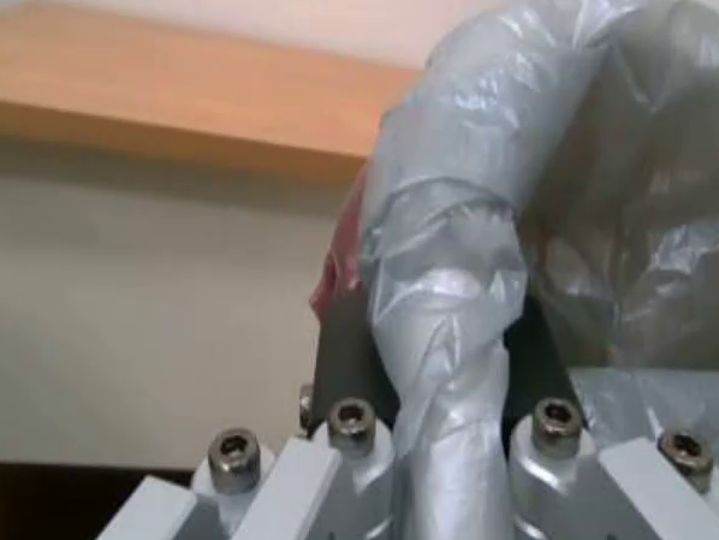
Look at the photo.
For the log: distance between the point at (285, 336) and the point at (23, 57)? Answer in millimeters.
~200 millimeters
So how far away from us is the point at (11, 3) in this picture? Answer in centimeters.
That's 55.4 centimeters.
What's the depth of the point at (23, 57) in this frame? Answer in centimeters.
It's 34.8 centimeters away.
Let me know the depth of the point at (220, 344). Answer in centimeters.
32.4 centimeters from the camera.
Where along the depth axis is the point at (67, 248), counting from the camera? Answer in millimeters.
293 millimeters or so.
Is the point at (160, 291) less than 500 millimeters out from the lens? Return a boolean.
True
